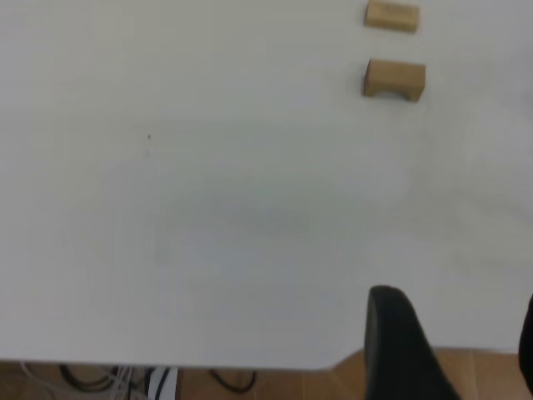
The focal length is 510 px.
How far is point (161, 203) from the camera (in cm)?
52.3
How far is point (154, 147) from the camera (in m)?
0.550
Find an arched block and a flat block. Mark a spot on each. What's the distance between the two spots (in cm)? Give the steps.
Arched block: pixel (394, 78), depth ≈ 55.0 cm
Flat block: pixel (392, 16), depth ≈ 60.6 cm
Difference across the image ≈ 8.8 cm
Depth difference = 60.6 − 55.0 = 5.6 cm
Straight-line distance = √(difference across the image² + depth difference²) = √(8.8² + 5.6²) = 10.4 cm
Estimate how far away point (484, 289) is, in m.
0.487
